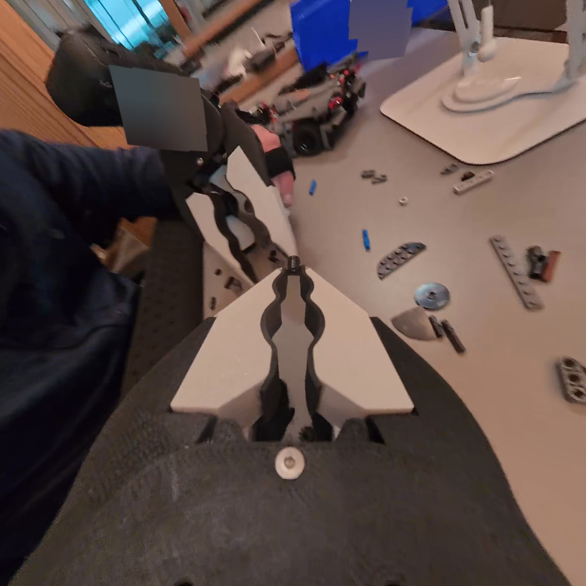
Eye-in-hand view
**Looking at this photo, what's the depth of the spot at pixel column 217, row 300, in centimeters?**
30.2 centimeters.

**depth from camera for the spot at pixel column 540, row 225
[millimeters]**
186 millimeters.

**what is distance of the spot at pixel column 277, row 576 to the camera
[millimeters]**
37 millimeters.

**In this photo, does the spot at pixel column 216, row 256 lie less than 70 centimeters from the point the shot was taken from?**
Yes.

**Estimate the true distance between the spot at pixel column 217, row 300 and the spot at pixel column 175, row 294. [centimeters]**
5.9 centimeters.

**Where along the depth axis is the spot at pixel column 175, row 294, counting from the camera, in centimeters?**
31.3 centimeters.

